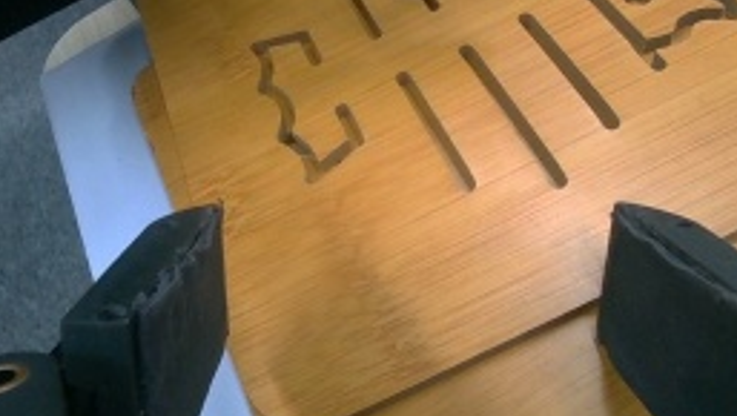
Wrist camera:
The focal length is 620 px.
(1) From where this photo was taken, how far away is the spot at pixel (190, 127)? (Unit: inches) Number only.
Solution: 6.0
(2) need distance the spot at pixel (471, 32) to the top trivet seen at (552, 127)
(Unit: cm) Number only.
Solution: 3.3
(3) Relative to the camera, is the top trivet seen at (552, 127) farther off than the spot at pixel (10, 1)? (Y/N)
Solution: N
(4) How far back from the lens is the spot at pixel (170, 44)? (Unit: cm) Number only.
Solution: 17.0
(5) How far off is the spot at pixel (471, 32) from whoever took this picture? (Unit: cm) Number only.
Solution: 14.7
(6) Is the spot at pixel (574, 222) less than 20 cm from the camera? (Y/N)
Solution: Y
